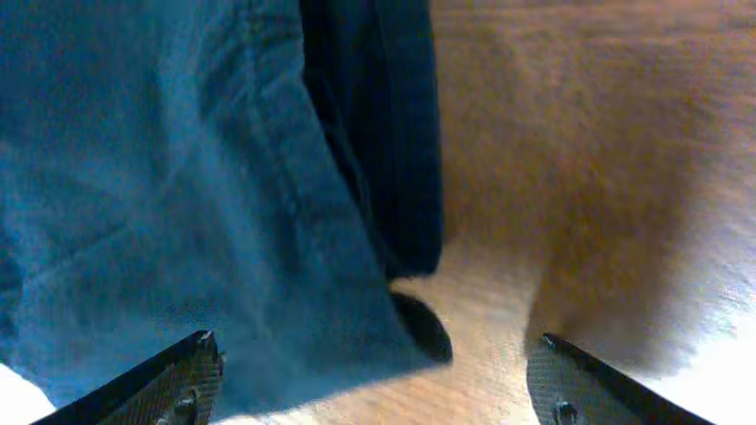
To bring the jaws onto the navy fabric @ (182,229) vertically in the wrist view, the gripper should travel 1.2 cm up.
The along-axis distance from the fingertips to the navy fabric @ (182,229) works out to 4.3 cm.
Lining my fingers up with the navy fabric @ (182,229) takes a sideways move of 6.5 cm to the left.
